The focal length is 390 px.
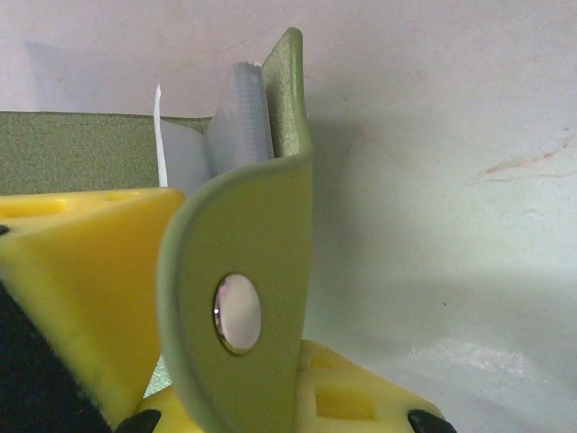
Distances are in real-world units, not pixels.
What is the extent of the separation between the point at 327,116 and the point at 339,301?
60 millimetres

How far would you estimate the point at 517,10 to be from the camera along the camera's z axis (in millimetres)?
87

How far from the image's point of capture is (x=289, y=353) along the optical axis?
65mm

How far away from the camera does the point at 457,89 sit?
98 millimetres

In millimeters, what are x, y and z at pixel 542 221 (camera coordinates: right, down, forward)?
(58, 1, 90)

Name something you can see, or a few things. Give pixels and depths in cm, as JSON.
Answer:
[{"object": "card holder", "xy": [60, 151], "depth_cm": 11.1}]

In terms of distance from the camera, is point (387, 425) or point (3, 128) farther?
point (3, 128)

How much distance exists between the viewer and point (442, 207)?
0.343ft

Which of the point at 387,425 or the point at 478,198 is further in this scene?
the point at 478,198

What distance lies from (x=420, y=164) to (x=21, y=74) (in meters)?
0.32

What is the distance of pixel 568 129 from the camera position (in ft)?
0.28

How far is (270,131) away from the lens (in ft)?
0.29

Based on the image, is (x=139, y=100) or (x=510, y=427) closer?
(x=510, y=427)

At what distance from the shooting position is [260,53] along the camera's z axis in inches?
5.39

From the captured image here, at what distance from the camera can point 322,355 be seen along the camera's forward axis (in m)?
0.09

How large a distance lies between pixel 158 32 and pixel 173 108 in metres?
0.03

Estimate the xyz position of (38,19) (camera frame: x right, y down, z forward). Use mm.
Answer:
(-165, -130, 256)
